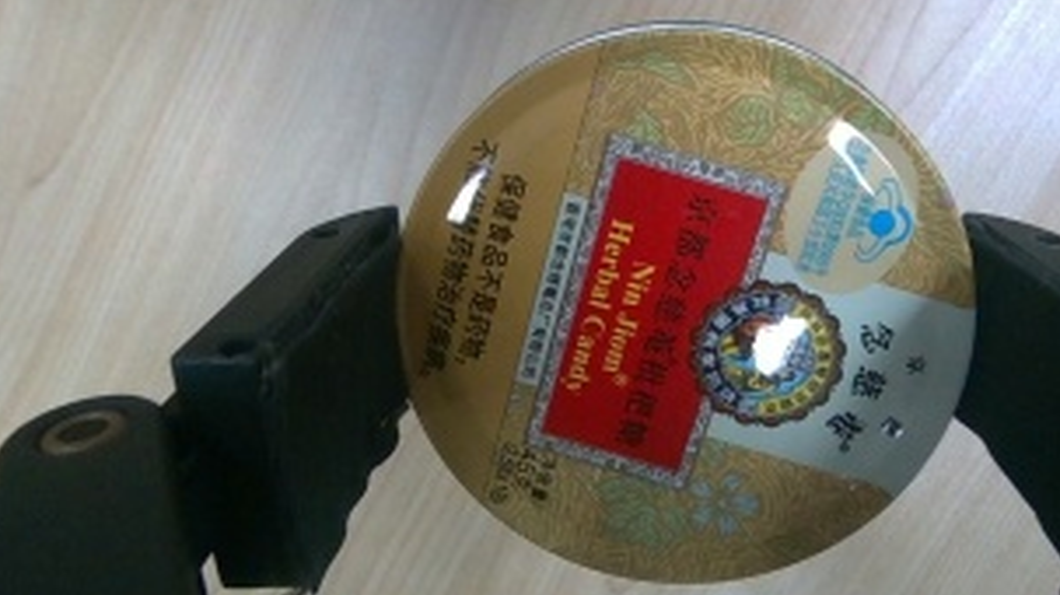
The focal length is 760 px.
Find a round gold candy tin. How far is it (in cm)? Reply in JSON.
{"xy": [690, 295], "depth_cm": 8.7}
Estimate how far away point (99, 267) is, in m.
0.249
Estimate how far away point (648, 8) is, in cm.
21.5
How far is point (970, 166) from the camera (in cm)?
21.1
